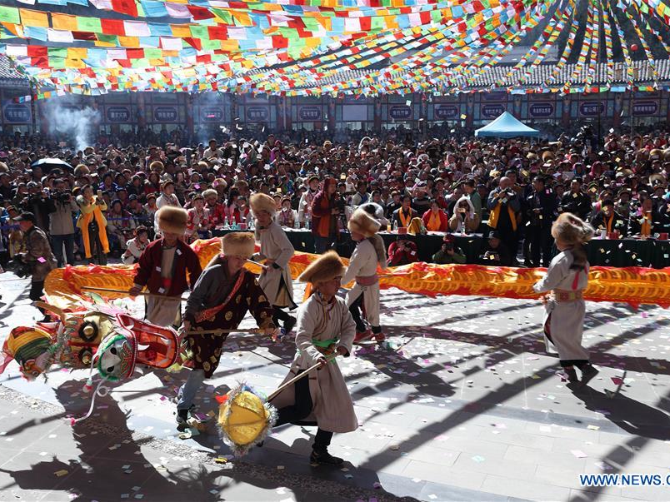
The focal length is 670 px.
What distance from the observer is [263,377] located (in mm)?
6641

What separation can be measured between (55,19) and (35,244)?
9.68 feet

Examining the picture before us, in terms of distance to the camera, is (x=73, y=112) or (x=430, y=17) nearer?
(x=430, y=17)

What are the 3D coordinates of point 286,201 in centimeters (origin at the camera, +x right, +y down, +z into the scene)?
(-96, -98, 1320)

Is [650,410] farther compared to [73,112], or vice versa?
[73,112]

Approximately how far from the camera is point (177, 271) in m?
6.19

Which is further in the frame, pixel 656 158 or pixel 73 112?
pixel 73 112

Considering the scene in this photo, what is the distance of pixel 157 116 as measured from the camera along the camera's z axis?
133 feet

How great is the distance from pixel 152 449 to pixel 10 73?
33295 millimetres

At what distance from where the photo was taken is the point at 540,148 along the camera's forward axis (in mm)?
22714

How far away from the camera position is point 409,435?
5.27 m

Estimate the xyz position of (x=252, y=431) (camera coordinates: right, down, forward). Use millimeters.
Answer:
(-550, 1199, 4461)

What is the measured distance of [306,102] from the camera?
41.8 metres

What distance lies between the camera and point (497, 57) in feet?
64.9

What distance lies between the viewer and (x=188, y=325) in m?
5.29

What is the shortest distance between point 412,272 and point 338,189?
4.06 metres

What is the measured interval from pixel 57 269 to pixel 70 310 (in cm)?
341

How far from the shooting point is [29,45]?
36.5ft

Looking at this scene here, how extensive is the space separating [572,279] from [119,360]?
4.10 m

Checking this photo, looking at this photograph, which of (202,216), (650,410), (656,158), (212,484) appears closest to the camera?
(212,484)

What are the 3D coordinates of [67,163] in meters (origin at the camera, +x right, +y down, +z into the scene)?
(-7.64, -2.50, 19.25)

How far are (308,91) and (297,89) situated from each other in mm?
2484

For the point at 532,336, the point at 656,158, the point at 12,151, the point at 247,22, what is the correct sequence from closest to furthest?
the point at 532,336, the point at 247,22, the point at 656,158, the point at 12,151
